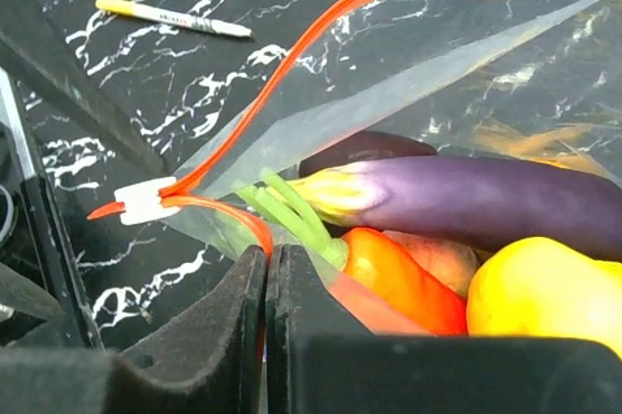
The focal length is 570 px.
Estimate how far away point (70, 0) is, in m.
0.544
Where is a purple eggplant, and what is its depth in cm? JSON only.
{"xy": [478, 201], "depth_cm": 23.0}
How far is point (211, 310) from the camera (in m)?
0.096
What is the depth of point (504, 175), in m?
0.234
